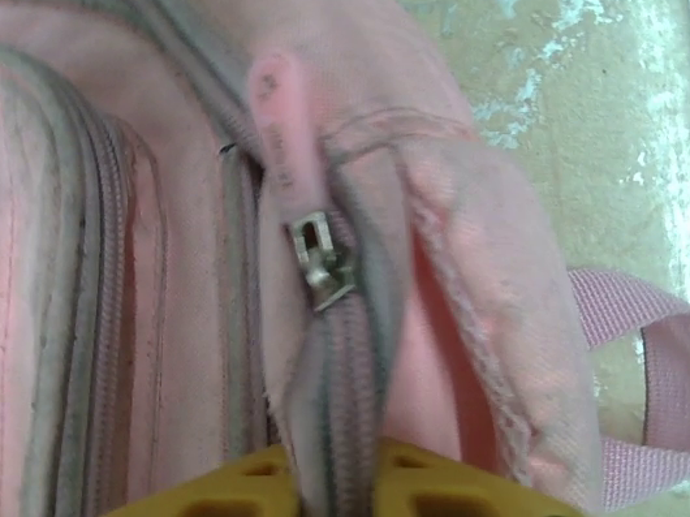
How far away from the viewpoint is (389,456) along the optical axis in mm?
80

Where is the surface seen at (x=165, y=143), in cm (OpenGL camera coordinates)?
(-4.2, 2.7, -12.1)

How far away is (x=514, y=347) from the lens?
9.1 centimetres

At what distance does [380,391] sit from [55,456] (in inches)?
2.89

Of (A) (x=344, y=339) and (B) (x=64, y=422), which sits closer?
(A) (x=344, y=339)

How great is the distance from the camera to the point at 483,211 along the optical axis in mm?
94

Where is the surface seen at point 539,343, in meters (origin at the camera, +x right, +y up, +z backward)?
(0.035, -0.015, -0.093)

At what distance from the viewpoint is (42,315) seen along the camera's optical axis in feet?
0.355

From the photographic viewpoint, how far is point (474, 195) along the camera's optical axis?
0.310ft

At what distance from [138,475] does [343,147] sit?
3.31 inches

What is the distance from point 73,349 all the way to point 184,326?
0.93 inches

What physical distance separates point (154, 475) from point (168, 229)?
0.055m

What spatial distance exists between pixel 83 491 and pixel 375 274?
0.078 m

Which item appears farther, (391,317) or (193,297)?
(193,297)

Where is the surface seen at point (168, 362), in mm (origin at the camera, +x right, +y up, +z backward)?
(-40, -24, -113)

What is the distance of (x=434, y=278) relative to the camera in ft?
0.311

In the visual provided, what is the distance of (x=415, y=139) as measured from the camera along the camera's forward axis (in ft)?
0.318

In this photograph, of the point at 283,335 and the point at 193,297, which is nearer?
the point at 283,335

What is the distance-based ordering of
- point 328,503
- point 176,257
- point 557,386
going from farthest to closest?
point 176,257, point 557,386, point 328,503

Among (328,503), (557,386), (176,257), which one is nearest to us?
(328,503)

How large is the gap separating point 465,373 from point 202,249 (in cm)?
6.2

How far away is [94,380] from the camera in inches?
4.25

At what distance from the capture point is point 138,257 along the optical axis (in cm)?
11.7
